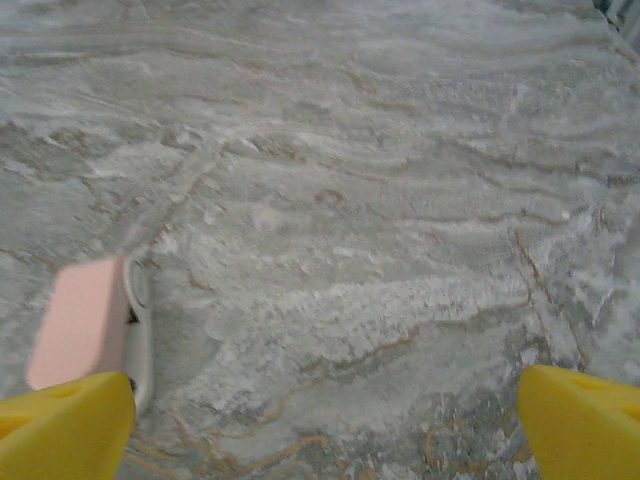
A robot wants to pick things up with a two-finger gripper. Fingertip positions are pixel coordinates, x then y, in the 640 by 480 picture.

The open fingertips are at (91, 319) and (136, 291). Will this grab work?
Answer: No

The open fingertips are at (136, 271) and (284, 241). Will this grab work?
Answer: No

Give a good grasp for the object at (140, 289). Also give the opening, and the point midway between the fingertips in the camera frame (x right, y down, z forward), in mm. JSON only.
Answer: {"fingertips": [[99, 445], [135, 246]], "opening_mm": 85, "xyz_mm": [-82, 37, 158]}

